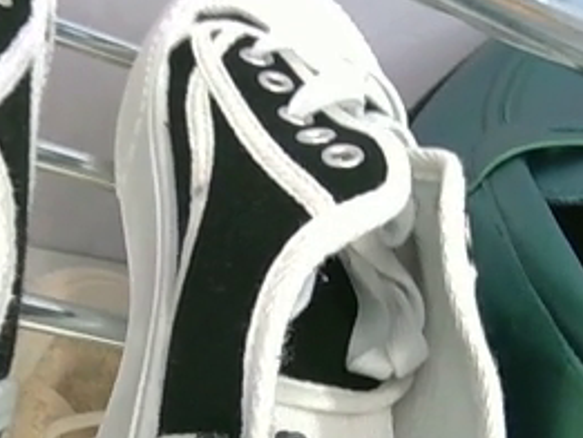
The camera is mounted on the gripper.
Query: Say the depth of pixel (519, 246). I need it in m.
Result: 0.230
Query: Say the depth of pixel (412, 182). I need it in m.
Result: 0.188
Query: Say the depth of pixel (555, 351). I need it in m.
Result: 0.201
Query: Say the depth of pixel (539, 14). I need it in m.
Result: 0.093
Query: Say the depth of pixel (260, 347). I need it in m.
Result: 0.143
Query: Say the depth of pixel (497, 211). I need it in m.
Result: 0.248
